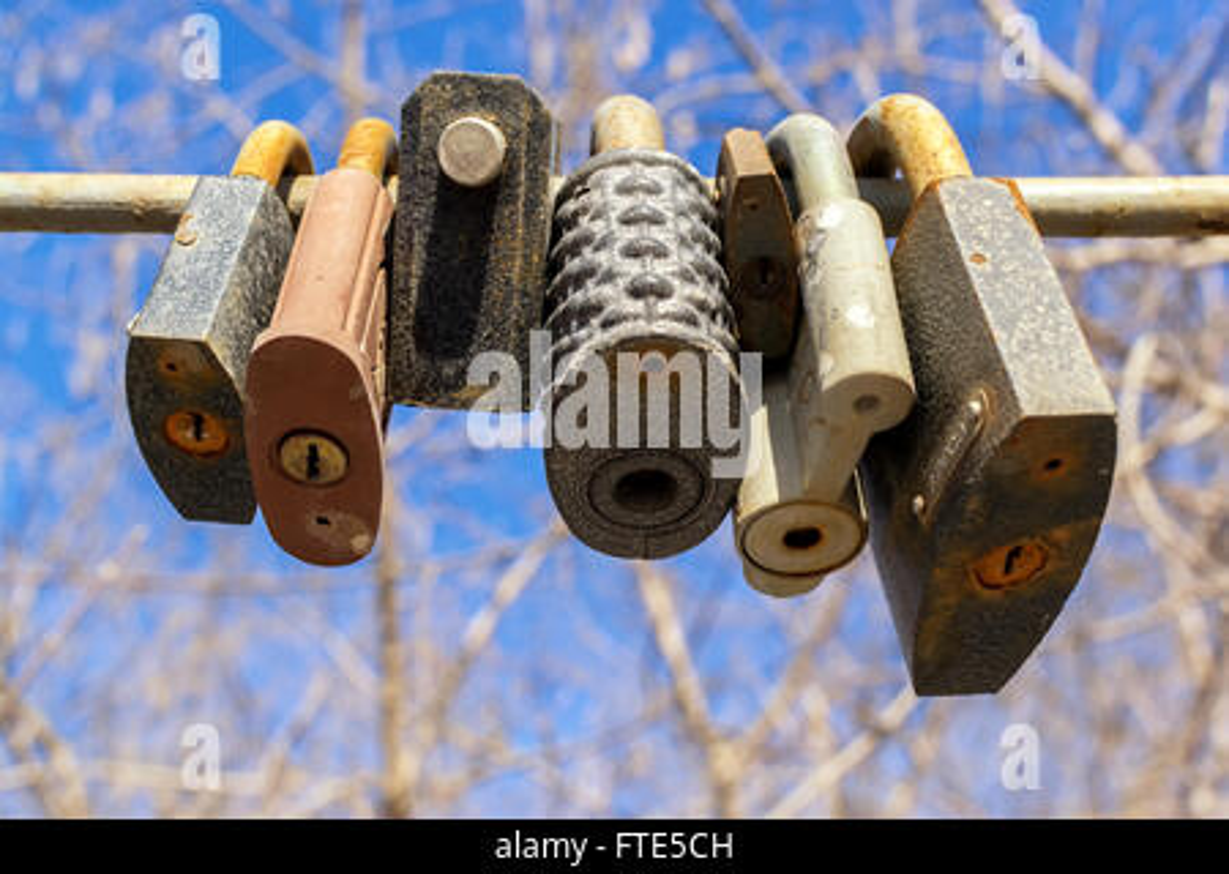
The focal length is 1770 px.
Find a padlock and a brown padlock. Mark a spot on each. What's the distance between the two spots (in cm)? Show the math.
Padlock: at (981, 419), depth ~ 29.5 cm
Brown padlock: at (329, 364), depth ~ 30.1 cm
Offset in the image plane ~ 11.0 cm
Depth offset = 30.1 - 29.5 = 0.6 cm
Total distance = sqrt(offset in the image plane**2 + depth offset**2) = sqrt(11.0**2 + 0.6**2) = 11.0 cm
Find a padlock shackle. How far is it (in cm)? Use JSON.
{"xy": [908, 143], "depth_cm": 37.0}
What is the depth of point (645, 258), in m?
0.33
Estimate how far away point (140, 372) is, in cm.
32.3
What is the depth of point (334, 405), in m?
0.30
